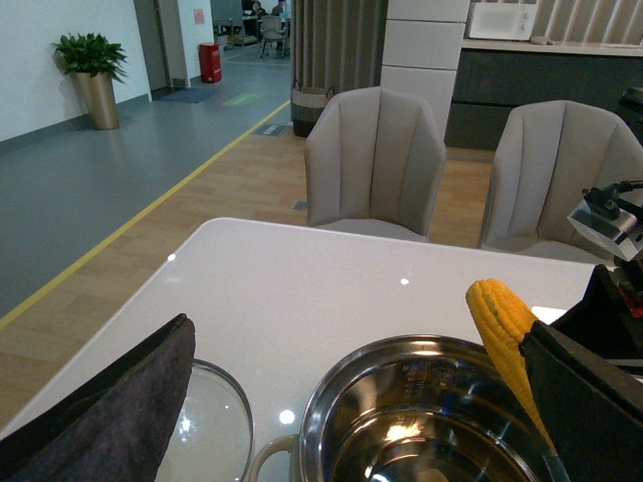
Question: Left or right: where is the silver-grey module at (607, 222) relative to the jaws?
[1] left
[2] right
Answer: [2] right

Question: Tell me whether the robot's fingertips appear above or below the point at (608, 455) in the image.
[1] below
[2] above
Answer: [2] above

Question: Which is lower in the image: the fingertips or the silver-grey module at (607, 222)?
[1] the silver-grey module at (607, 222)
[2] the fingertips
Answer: [2] the fingertips

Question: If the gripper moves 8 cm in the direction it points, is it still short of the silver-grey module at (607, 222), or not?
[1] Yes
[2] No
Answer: [1] Yes

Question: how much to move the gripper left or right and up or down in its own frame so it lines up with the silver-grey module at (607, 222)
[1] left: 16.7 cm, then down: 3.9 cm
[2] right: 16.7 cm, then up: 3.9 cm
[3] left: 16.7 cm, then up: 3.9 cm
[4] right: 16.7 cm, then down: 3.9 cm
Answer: [4] right: 16.7 cm, then down: 3.9 cm

